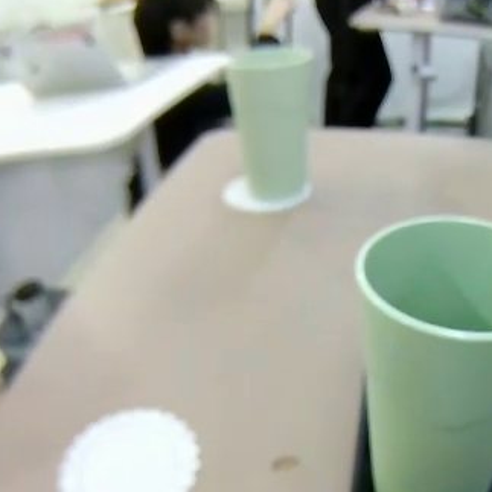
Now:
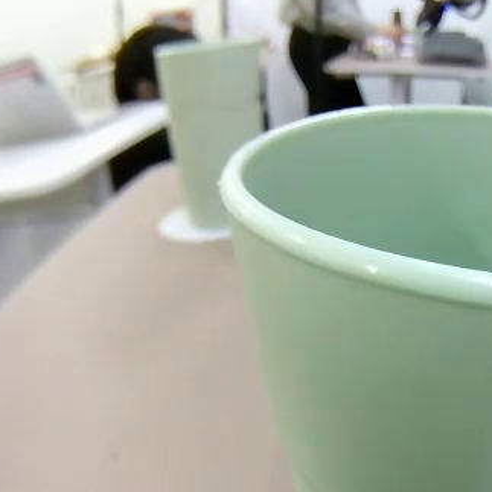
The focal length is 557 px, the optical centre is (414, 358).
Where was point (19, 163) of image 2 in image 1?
[70, 117]
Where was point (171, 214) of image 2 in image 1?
[232, 184]
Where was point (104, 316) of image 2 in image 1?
[192, 272]
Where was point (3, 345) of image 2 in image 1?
[112, 292]
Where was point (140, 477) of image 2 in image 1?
[241, 387]
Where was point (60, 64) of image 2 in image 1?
out of view
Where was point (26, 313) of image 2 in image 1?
[125, 266]
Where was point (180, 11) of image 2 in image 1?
out of view
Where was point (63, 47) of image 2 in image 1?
out of view
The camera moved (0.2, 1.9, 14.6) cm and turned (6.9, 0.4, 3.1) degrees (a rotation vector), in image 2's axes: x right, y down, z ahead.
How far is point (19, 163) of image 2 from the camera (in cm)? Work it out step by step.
Match in image 1: (70, 117)
Lens distortion: too large to triangulate
Estimated depth ≈ 76.8 cm
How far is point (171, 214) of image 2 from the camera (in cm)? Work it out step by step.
Match in image 1: (232, 184)
Lens distortion: too large to triangulate
Estimated depth ≈ 48.1 cm
